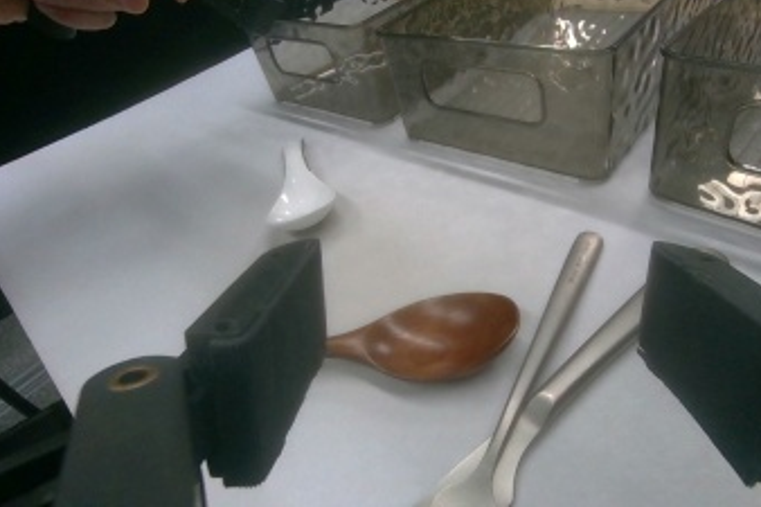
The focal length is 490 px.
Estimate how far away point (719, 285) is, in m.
0.080
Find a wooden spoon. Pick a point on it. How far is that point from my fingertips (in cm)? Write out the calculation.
Where the fingertips would meet: pixel (477, 265), depth ≈ 11.2 cm
Wooden spoon: pixel (431, 343), depth ≈ 19.5 cm
Ahead = object depth − fingertip depth = 19.5 − 11.2 = 8.3 cm
Right of the fingertips ≈ -1.2 cm
Down from the fingertips ≈ 3.6 cm
Straight-line distance = √(ahead² + right² + down²) = √(8.3² + (-1.2)² + 3.6²) = 9.1 cm
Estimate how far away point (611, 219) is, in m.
0.252
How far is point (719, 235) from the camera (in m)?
0.230
